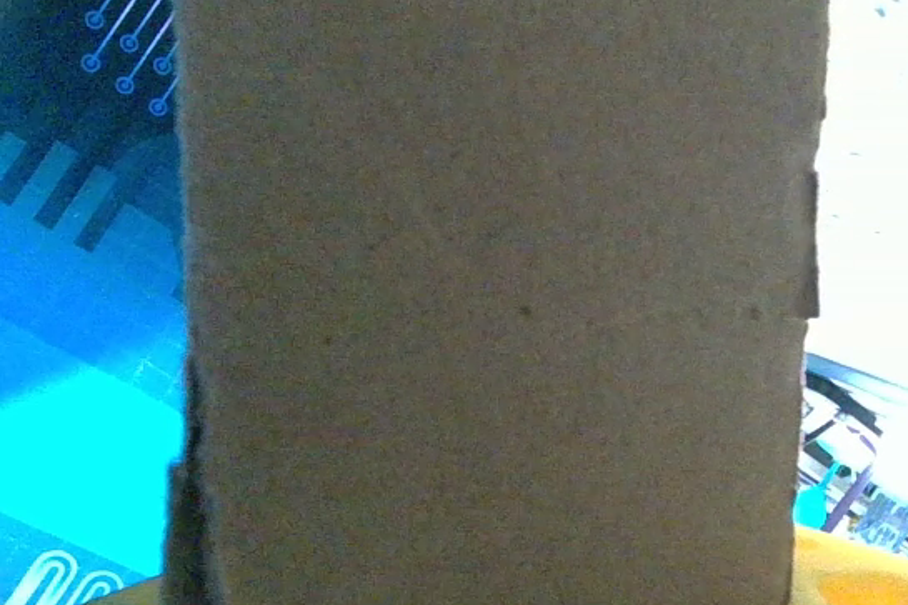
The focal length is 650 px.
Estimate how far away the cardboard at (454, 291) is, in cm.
5.5
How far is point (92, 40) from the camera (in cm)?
66.1
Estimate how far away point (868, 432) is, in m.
0.47
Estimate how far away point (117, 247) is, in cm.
69.5
